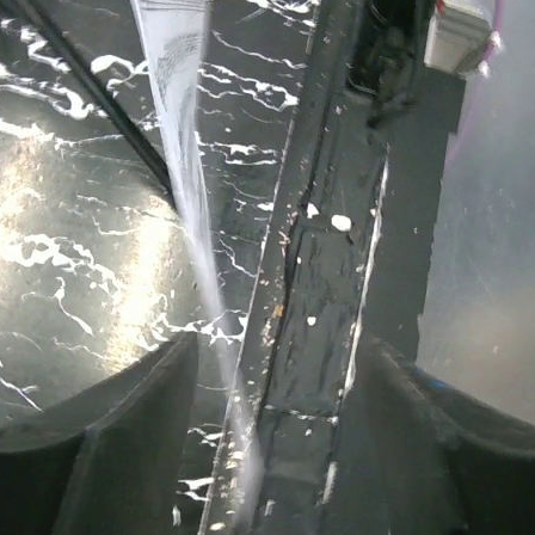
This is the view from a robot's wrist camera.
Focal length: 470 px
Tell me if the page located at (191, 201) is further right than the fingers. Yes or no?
No
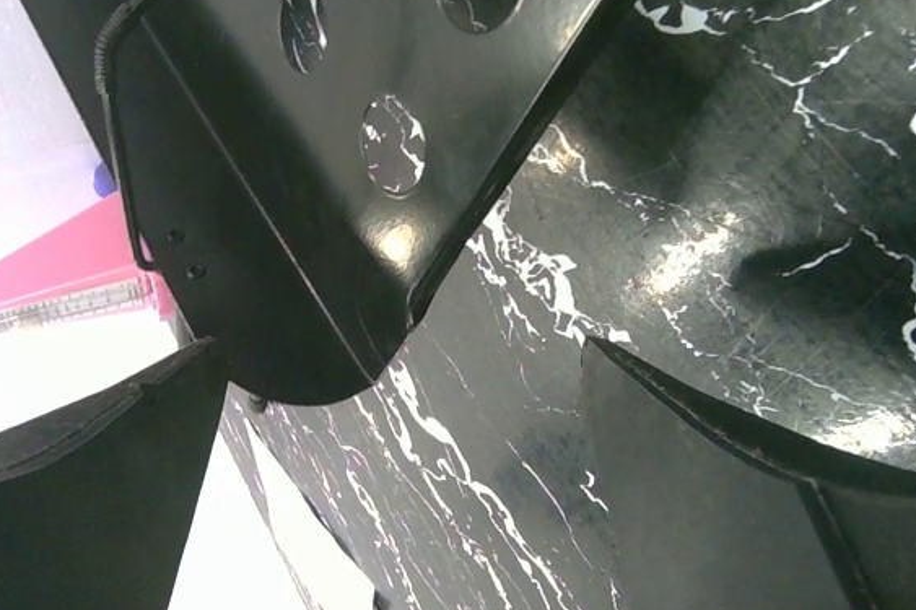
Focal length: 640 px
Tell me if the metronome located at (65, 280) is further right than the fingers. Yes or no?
No
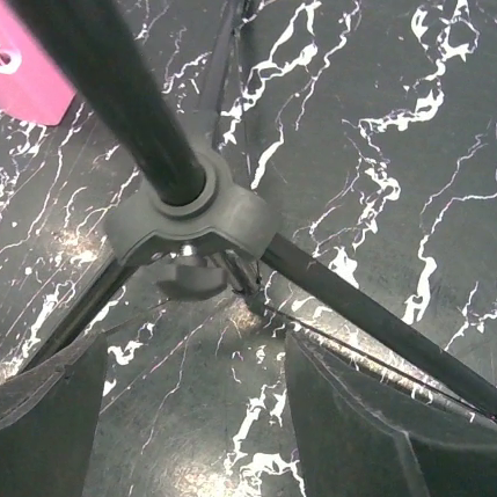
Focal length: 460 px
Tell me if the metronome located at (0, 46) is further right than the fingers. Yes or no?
No
